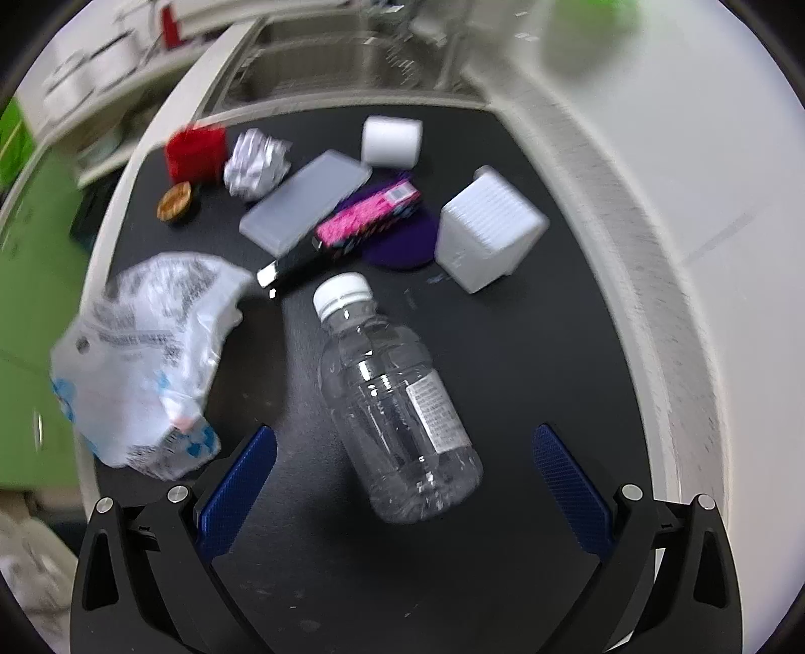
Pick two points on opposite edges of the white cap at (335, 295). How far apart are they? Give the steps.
True size: about 3.2 cm
Edges: (313, 306), (367, 282)
Size in pixels = sqrt((367 - 313)^2 + (306 - 282)^2) = 59 px
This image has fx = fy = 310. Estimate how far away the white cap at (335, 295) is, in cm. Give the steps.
Distance from the camera = focal length * true size / size in pixels = 310 * 3.2 / 59 = 16.8 cm
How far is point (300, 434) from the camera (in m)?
0.171
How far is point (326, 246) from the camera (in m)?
0.188
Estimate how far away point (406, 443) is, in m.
0.131
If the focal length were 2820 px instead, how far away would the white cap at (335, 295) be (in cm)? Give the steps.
Distance from the camera = focal length * true size / size in pixels = 2820 * 3.2 / 59 = 152.9 cm
